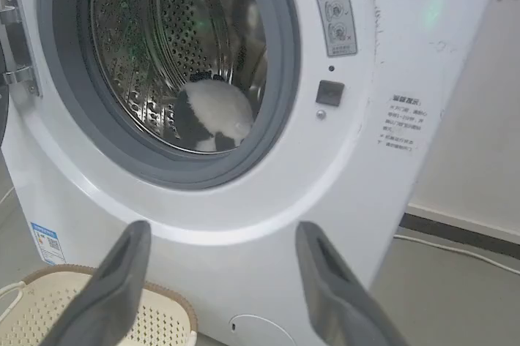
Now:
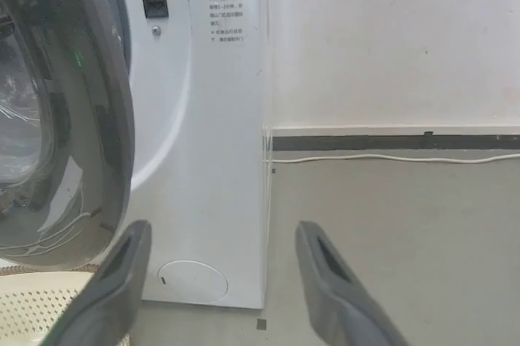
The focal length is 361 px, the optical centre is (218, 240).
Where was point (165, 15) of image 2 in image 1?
[335, 104]
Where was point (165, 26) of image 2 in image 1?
[331, 113]
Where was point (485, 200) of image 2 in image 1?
out of view
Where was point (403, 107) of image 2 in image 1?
out of view
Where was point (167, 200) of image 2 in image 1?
[270, 261]
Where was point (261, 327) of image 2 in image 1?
out of view
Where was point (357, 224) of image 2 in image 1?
[440, 324]
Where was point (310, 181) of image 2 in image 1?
[400, 261]
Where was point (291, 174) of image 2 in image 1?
hidden
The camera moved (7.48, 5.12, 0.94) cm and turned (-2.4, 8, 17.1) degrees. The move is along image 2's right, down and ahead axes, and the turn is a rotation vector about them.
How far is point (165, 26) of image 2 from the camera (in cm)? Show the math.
In image 1: (331, 113)
Lens distortion: small
Corrected for the turn = (331, 113) rotated by (2.4, -8, -17.1) degrees = (236, 79)
Shift in x = 236 - 165 = 71 px
Pixels from centre = 236 - 218 = 18 px
Depth = (focal length · move right - pixels from centre · move ahead) / shift = (361 · 7.48 - 18 · 0.94) / 71 = (2700.28 - 16.92) / 71 = 2683.36 / 71 = 37.8 cm
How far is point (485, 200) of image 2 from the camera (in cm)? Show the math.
In image 1: out of view, so can't triangulate
Depth by eye ≈ 80.5 cm
